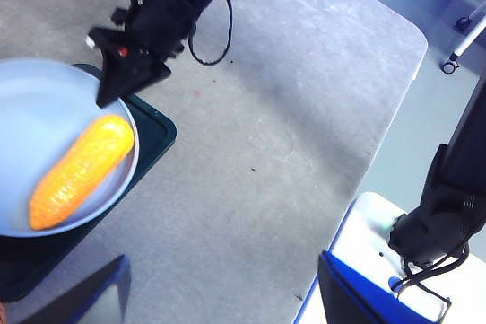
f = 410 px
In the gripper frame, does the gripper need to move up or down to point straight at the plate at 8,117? Go down.
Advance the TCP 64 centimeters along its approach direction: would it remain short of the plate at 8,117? No.
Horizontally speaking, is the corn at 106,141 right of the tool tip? No.
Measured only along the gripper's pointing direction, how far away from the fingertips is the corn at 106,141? Close to 11.8 inches.
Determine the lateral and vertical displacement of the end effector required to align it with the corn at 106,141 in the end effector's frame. Move the gripper 4.9 inches left and 2.1 inches down.
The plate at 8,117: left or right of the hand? Left for the plate at 8,117.
